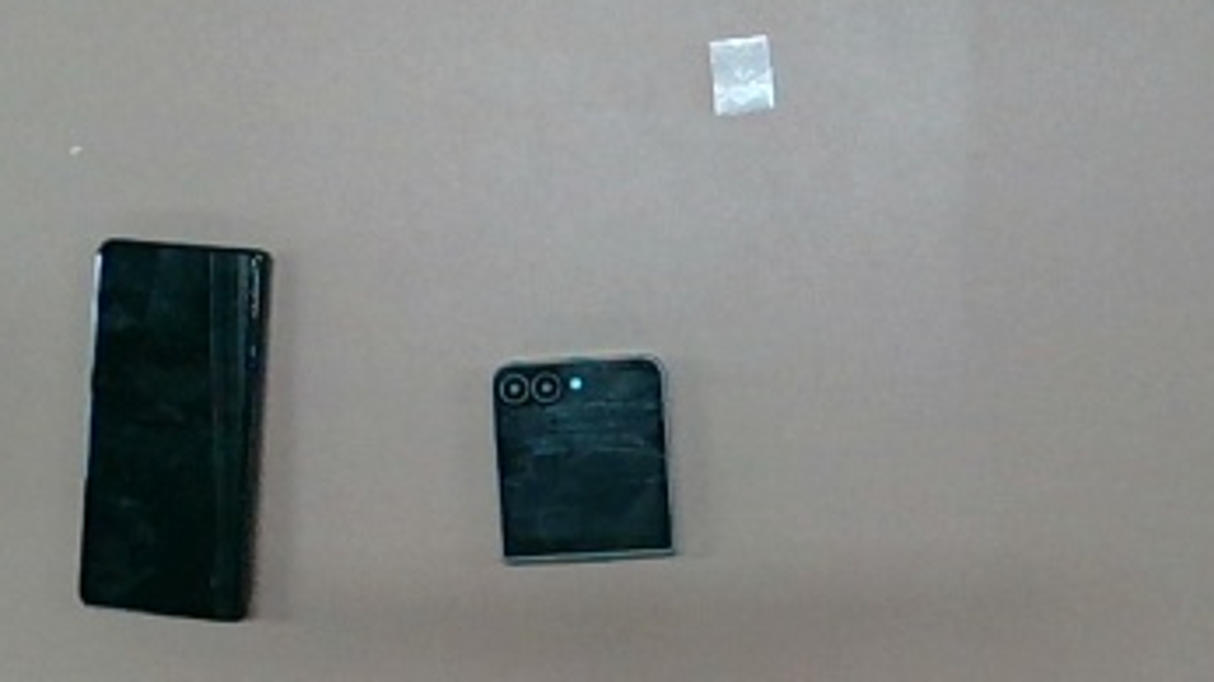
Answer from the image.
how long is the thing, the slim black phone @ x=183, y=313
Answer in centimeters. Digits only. 15.5
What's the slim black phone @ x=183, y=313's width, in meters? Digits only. 0.074
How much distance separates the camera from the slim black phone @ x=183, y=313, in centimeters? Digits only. 56.4
